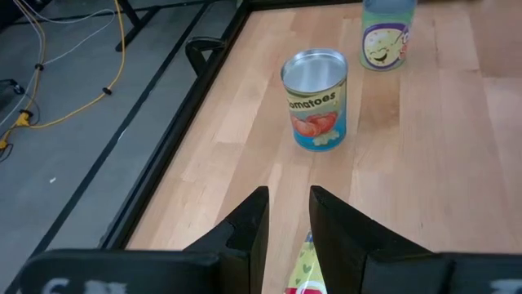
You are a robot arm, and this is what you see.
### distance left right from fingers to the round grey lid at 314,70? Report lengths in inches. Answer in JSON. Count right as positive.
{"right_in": 1.6}

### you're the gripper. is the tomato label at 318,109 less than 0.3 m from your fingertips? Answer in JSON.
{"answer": true}

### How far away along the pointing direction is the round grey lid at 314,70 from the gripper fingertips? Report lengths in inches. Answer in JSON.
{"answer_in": 7.0}

